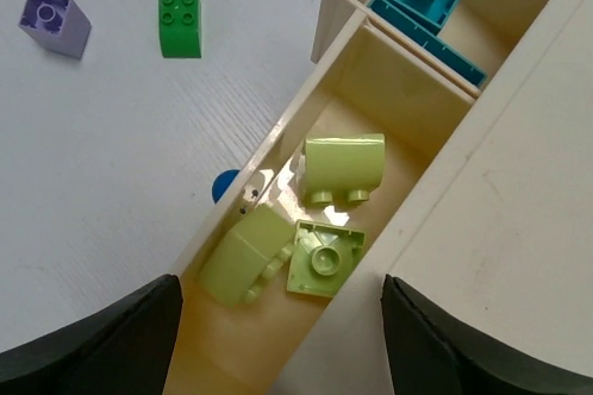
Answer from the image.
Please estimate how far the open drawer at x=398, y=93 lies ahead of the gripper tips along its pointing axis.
About 80 millimeters
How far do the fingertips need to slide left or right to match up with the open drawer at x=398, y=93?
Right: 45 millimeters
